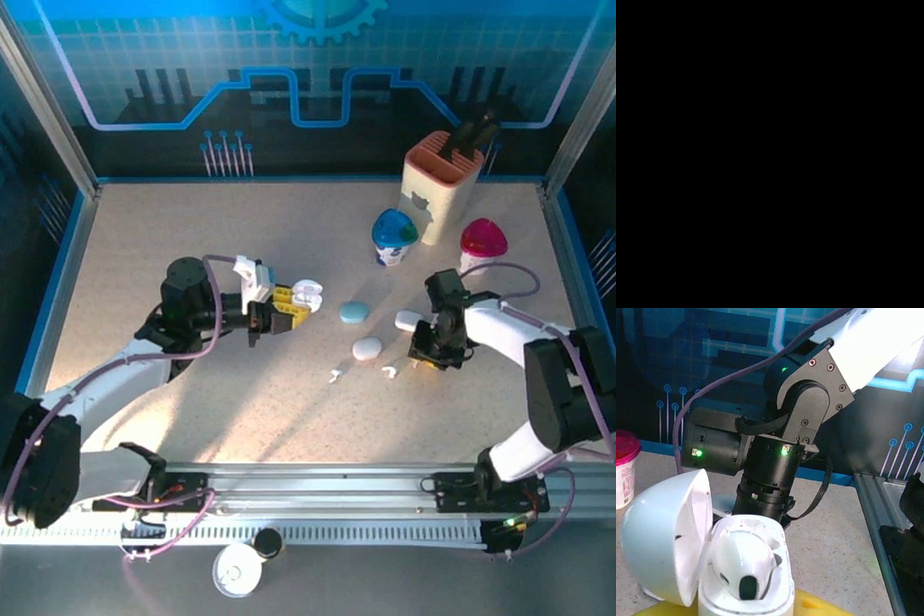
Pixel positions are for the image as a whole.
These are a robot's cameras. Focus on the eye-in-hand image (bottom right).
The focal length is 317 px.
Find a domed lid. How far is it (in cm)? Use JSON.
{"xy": [664, 545], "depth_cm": 6.3}
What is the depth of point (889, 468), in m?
0.72
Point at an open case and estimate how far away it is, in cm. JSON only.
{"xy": [746, 613], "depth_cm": 5.8}
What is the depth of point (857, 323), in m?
0.26
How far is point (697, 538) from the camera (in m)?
0.07
